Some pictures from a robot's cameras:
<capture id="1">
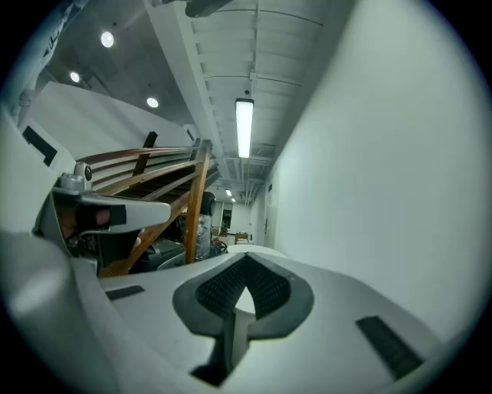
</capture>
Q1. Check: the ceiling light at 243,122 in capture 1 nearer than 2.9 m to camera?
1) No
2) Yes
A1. 2)

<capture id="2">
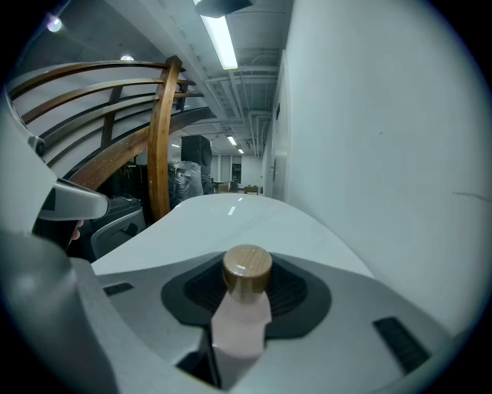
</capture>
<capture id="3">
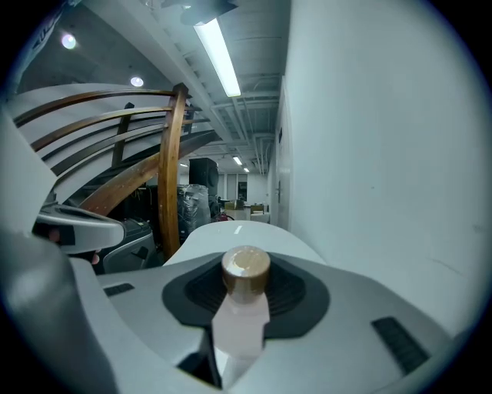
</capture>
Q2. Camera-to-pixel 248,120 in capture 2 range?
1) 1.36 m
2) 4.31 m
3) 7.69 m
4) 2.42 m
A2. 4)

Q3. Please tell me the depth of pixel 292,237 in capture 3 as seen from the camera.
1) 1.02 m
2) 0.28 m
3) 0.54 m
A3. 3)

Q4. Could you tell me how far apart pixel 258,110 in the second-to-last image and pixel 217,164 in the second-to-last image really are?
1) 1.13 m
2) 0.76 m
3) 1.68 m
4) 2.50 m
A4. 4)

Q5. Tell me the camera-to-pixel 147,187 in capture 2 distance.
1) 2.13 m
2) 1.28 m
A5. 2)

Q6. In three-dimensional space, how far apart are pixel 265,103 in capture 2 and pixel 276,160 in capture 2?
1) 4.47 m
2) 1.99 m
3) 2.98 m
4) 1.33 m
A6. 4)

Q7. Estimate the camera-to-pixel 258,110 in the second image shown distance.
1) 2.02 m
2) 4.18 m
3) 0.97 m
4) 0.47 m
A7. 1)

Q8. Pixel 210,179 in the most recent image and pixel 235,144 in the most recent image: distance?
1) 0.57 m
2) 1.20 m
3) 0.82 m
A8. 2)

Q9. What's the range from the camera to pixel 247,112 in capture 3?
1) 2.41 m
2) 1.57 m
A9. 2)

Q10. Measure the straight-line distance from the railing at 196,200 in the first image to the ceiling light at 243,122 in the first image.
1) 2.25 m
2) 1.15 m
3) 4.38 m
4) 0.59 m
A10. 2)

